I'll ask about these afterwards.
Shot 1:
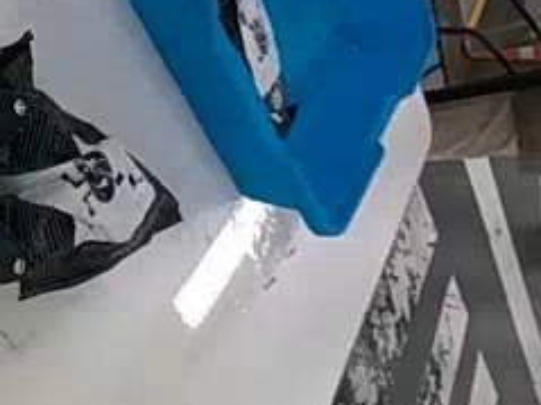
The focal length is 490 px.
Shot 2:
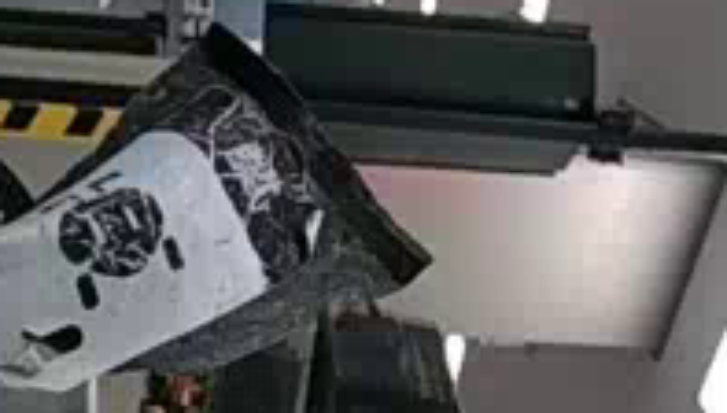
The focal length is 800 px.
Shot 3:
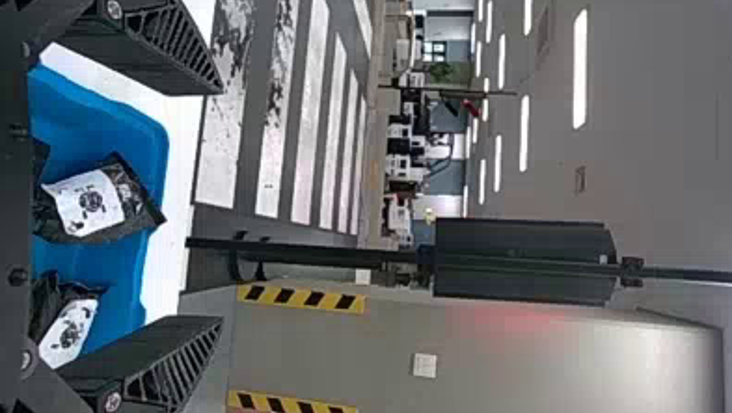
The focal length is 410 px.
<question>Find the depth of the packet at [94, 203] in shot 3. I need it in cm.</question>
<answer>37.6 cm</answer>
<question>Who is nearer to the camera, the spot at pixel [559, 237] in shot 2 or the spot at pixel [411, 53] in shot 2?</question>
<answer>the spot at pixel [411, 53] in shot 2</answer>
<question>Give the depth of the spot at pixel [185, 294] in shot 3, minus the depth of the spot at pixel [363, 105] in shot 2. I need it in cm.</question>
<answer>29.4 cm</answer>
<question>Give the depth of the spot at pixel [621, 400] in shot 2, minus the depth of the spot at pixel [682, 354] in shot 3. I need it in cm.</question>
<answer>100.7 cm</answer>
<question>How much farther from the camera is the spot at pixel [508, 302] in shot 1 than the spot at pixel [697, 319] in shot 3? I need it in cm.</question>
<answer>195.0 cm</answer>
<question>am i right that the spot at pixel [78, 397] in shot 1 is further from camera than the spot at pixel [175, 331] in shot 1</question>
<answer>no</answer>
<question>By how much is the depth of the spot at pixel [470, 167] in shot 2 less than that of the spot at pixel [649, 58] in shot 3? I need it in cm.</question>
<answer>109.5 cm</answer>
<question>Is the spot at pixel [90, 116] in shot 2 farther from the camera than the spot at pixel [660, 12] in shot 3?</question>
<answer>no</answer>
